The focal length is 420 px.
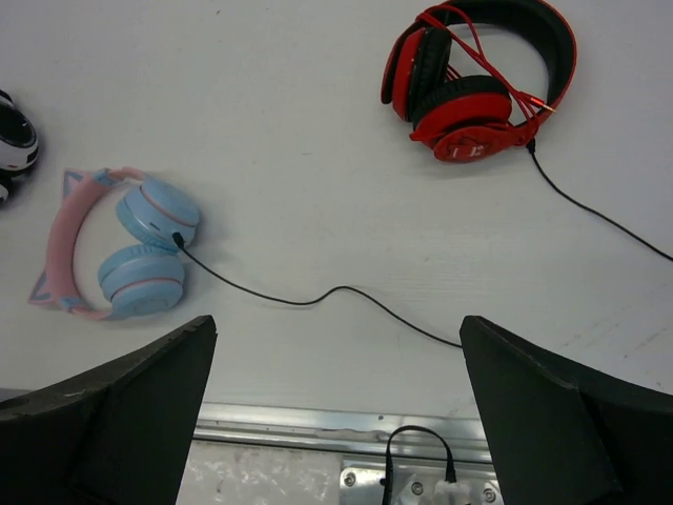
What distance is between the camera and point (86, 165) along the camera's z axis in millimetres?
538

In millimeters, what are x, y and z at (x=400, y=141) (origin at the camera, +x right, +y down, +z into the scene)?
(62, -121, 439)

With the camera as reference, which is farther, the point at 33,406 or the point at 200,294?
the point at 200,294

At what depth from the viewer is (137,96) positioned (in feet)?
1.778

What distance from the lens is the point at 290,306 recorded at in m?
0.431

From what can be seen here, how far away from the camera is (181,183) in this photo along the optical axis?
1.625ft

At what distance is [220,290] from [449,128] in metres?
0.288

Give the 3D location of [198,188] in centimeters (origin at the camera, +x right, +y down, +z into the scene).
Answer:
(-17.0, -7.9, 48.8)

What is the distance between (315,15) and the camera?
50.0cm

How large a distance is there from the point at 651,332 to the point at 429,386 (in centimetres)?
19.4

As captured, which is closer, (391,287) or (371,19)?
(391,287)

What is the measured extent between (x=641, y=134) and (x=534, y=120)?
0.366 ft

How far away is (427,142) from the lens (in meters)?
0.383

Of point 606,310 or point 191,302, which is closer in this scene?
point 606,310

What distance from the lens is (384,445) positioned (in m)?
0.380

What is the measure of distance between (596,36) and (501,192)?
18.9cm

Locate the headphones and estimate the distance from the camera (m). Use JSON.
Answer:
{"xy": [136, 258], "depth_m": 0.402}

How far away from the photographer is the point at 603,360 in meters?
0.354
